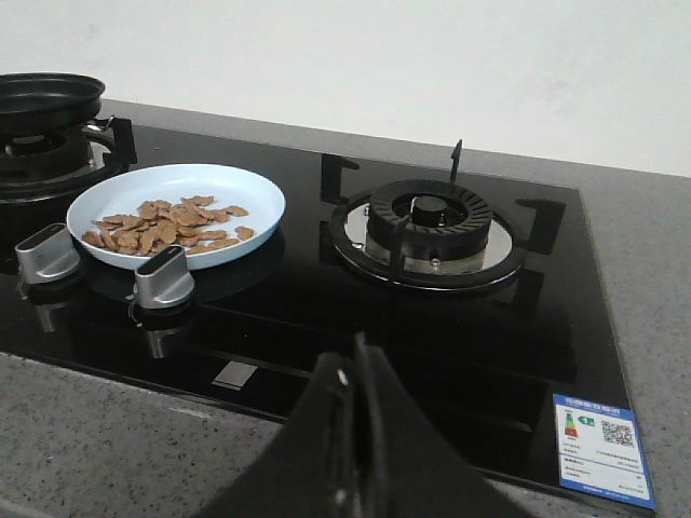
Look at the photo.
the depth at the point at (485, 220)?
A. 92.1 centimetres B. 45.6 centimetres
B.
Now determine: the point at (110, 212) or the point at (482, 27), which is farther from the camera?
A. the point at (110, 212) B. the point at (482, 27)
B.
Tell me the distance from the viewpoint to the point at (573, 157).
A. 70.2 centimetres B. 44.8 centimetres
A.
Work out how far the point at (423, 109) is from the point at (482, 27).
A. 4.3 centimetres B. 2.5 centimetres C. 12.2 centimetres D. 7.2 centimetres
C.
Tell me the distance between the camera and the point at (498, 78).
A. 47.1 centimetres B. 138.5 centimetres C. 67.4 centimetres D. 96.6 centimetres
C.
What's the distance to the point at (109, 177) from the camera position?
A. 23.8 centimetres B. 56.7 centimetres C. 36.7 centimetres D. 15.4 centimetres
B.
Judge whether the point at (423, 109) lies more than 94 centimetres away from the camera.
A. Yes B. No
B.
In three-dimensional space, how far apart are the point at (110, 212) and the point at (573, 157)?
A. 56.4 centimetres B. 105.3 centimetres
A.
